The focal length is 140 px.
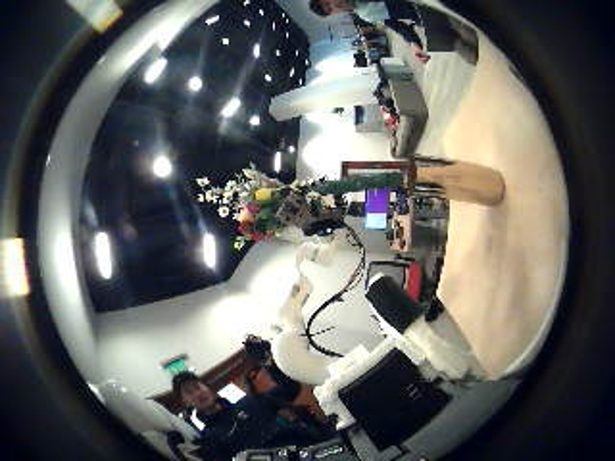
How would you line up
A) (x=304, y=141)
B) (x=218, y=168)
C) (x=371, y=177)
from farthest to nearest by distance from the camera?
(x=304, y=141) → (x=218, y=168) → (x=371, y=177)

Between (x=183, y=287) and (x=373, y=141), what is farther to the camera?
(x=373, y=141)

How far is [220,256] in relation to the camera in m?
2.906

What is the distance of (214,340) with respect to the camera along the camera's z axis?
133.7 cm

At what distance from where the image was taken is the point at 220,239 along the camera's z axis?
9.474 feet

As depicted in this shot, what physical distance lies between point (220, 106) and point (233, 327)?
4.176 m

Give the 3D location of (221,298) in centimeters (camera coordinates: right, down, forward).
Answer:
(-142.1, 125.1, 218.5)

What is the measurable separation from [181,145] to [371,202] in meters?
3.279

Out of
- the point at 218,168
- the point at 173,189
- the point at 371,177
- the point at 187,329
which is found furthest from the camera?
the point at 218,168

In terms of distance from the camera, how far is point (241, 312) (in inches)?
78.33

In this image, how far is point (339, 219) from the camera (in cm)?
48.3

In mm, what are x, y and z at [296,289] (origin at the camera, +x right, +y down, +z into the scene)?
(-23, 223, 500)

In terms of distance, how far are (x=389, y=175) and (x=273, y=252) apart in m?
3.193

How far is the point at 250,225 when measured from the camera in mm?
429

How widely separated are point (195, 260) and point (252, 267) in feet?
3.933

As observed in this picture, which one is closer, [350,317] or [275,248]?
[350,317]

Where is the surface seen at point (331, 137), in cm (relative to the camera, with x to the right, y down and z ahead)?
(84.1, -268.8, 389.7)

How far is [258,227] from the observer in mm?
422

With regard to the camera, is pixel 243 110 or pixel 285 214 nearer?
pixel 285 214

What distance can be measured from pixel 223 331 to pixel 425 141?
14.291 feet

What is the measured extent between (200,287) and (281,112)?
16.093ft

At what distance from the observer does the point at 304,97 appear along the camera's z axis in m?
2.931

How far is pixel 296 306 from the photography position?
460 millimetres
